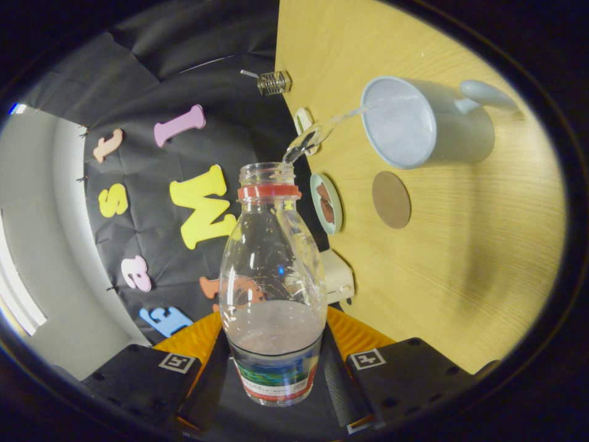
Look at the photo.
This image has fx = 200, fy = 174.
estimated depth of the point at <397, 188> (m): 0.262
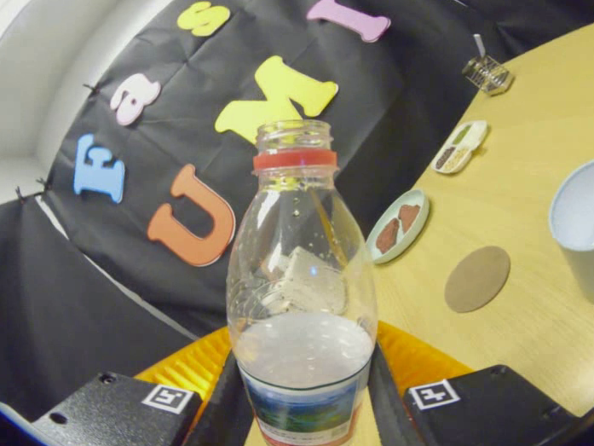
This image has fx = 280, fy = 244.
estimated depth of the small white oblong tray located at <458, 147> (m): 0.559
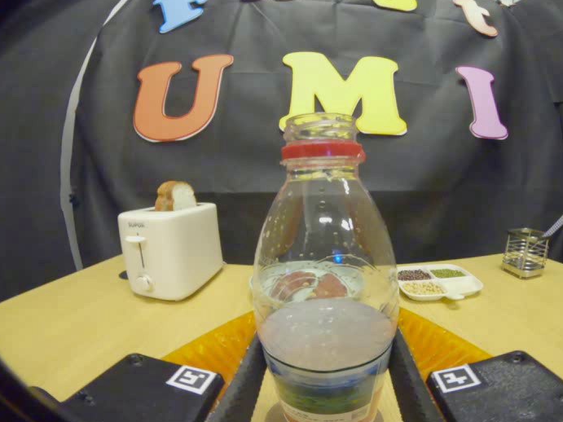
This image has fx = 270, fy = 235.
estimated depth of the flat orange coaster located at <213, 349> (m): 0.100
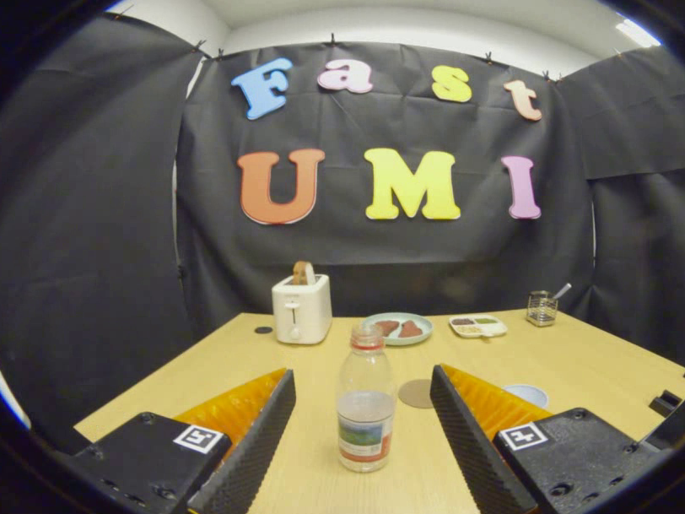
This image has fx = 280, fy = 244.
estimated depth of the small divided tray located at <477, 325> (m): 0.690
